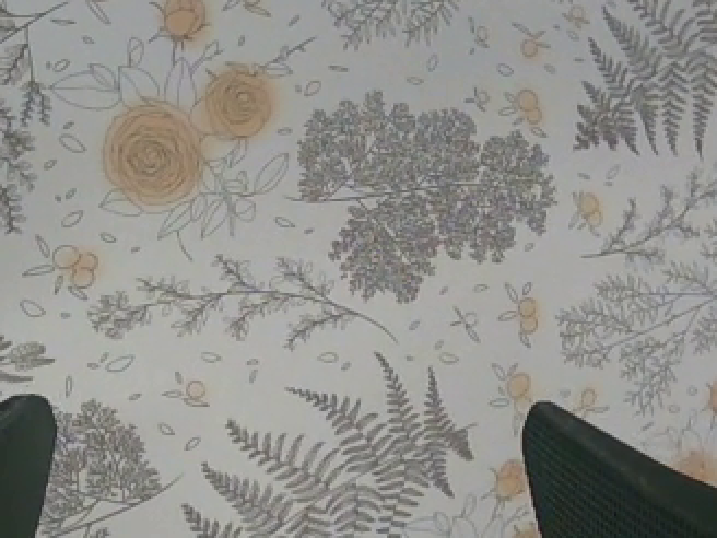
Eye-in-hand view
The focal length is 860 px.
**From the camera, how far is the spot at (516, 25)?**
~0.405 m.

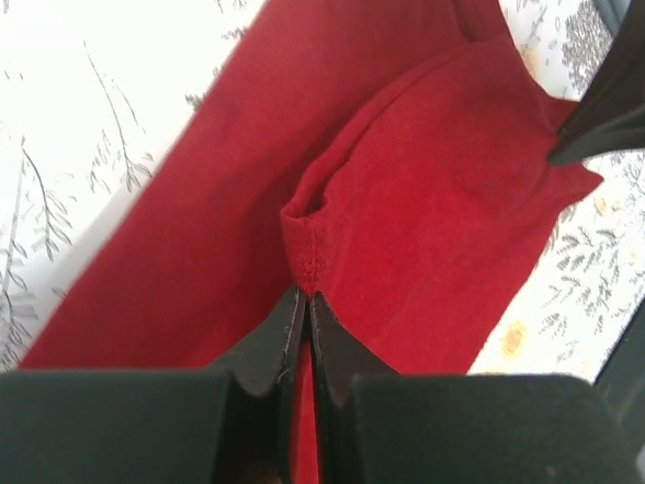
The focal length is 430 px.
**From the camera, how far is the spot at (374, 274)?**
~0.216 m.

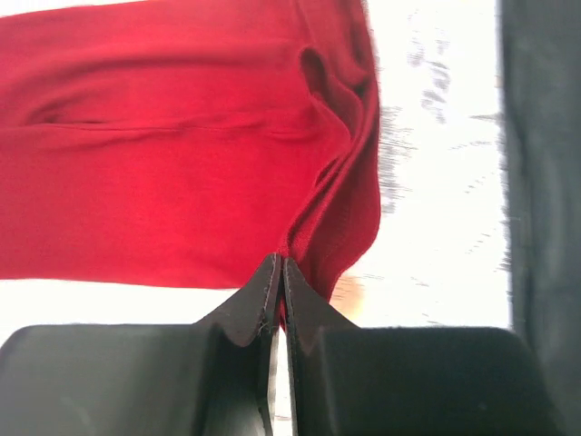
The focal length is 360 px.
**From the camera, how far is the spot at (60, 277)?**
~0.288 m.

